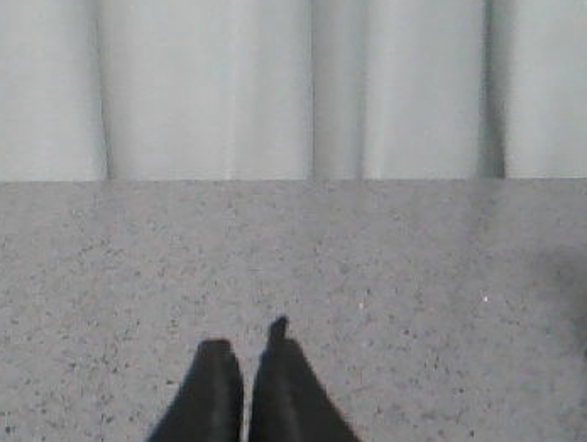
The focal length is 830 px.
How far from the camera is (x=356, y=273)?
1.642ft

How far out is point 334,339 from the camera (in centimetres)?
42.9

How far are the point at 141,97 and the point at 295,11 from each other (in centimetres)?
13.6

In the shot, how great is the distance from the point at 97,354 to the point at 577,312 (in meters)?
0.257

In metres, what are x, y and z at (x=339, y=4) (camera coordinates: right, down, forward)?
(0.035, -0.163, 0.622)

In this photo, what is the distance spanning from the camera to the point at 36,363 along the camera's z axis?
1.298ft

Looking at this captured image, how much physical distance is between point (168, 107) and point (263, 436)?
55.4cm

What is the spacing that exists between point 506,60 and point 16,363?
1.426ft

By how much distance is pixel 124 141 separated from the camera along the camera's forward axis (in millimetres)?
643

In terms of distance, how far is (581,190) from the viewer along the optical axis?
2.112 feet

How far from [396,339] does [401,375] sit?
1.24 inches

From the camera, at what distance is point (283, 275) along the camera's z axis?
494 millimetres

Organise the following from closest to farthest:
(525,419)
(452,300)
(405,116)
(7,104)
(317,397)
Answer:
(317,397)
(525,419)
(452,300)
(7,104)
(405,116)

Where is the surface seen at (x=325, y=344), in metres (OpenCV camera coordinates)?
(0.016, 0.062, 0.425)

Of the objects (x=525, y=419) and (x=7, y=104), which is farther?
(x=7, y=104)

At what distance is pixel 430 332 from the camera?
1.444 ft

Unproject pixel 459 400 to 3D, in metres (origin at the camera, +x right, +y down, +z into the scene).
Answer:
(0.074, 0.080, 0.386)

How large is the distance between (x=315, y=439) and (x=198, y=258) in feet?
1.401

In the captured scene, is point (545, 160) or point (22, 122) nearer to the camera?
point (22, 122)

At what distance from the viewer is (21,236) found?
52.6cm

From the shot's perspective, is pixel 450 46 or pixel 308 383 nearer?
pixel 308 383

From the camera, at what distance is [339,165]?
669 millimetres

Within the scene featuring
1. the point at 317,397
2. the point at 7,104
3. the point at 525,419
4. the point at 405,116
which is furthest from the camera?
the point at 405,116
